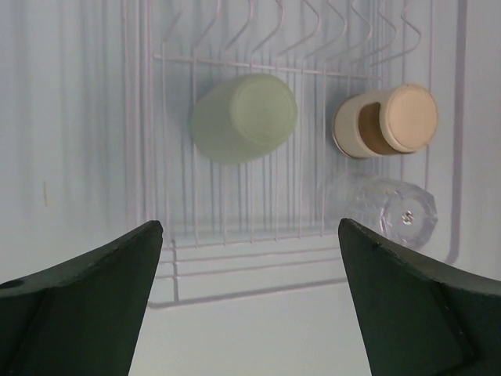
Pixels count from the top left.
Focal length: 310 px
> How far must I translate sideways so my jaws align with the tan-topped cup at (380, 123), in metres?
0.122 metres right
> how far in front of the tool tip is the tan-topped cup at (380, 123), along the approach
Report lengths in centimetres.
14.9 centimetres
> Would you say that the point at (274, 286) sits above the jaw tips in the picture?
no
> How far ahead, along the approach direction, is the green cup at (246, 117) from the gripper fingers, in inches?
3.8 inches
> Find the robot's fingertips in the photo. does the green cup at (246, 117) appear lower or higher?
higher
